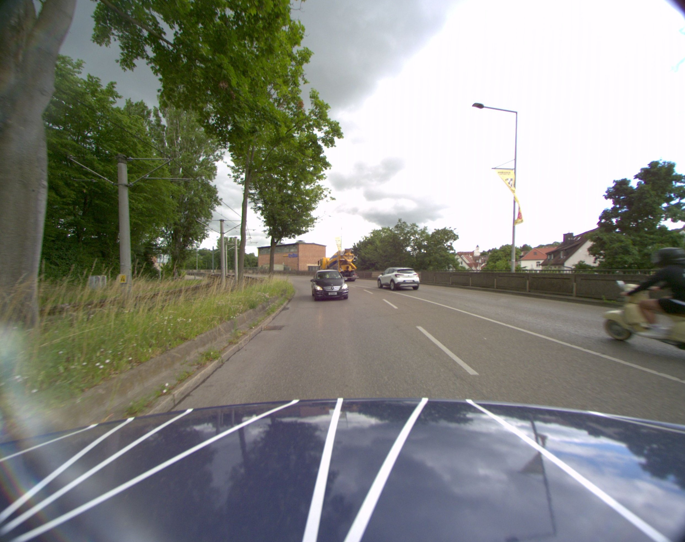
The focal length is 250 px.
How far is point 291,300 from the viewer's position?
12896mm

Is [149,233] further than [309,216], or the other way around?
[149,233]

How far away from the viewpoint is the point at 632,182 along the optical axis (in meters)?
14.5

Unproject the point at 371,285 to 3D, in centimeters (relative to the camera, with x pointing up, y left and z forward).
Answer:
(-138, -271, 2345)

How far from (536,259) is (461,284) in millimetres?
70759

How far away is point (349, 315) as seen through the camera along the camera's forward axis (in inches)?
366

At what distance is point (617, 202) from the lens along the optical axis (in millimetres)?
14856

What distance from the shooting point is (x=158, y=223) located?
24.1 metres

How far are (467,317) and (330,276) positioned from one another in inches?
308

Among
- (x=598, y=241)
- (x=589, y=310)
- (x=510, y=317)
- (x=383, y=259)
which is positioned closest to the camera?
(x=510, y=317)

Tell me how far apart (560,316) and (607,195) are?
13.7m

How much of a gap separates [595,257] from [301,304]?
17.9 m

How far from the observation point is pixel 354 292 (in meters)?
18.1

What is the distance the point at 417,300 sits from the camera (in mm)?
12360

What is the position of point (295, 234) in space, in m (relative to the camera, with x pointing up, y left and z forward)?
(2.75, 3.59, 18.96)

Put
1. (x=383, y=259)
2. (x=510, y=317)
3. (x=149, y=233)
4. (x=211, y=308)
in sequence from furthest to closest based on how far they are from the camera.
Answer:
(x=383, y=259)
(x=149, y=233)
(x=510, y=317)
(x=211, y=308)

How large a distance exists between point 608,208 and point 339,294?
16.4 m

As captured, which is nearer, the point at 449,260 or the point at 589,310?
the point at 589,310

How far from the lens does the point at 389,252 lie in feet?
125

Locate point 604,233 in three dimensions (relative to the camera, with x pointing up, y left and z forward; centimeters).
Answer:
(232, -1617, 1556)

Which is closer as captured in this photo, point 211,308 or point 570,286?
point 211,308

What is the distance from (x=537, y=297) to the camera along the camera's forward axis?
11053 millimetres

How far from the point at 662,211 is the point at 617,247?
4.12 meters
